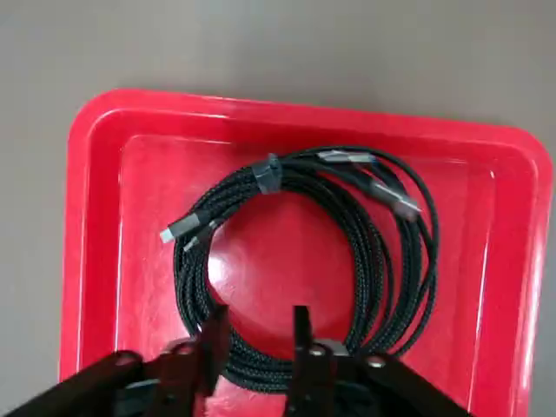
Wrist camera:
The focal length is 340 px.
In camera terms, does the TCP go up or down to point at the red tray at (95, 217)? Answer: Up
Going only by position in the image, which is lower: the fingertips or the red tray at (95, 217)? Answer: The fingertips
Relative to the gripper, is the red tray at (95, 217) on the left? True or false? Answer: True
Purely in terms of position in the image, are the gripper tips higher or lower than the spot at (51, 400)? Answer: Higher
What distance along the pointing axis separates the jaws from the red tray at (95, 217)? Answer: 7.5 cm
